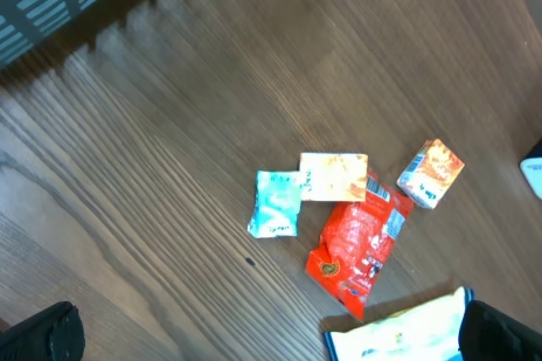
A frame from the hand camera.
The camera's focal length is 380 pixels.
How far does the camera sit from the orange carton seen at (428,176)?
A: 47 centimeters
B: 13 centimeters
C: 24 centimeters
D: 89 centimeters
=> A
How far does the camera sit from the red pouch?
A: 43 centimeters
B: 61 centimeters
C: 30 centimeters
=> A
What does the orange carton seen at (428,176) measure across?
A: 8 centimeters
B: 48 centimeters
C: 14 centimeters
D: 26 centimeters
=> A
